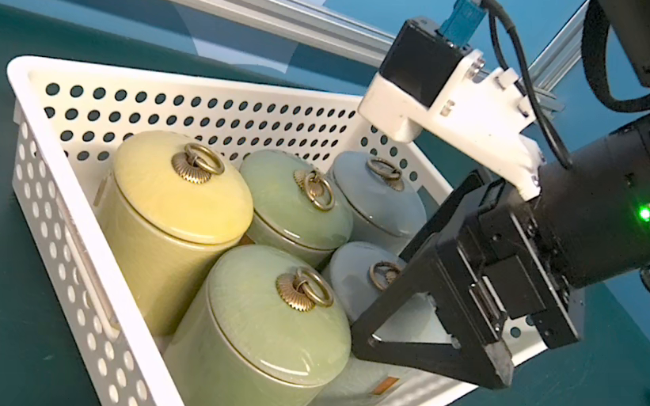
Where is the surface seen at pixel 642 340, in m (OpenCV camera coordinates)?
(0.371, 0.158, 0.688)

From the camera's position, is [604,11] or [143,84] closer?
[604,11]

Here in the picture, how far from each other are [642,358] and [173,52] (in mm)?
609

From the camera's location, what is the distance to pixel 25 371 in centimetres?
23.9

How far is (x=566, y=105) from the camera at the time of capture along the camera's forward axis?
84.4cm

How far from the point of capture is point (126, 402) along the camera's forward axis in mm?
223

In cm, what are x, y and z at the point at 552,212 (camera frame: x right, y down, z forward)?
(9.3, 0.6, 24.4)

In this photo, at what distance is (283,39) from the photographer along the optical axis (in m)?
0.607

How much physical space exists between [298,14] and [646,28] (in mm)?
378

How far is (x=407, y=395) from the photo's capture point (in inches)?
11.75

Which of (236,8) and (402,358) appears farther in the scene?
(236,8)

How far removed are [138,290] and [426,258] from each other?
145 mm

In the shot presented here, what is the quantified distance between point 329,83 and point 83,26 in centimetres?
30.1

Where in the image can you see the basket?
[51,214]

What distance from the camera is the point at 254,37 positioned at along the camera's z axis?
0.587m

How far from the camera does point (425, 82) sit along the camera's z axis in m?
0.246

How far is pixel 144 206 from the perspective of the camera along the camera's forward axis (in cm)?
24.4

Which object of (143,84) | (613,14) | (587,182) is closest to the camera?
(613,14)

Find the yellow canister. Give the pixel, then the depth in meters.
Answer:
(176, 214), 0.250 meters
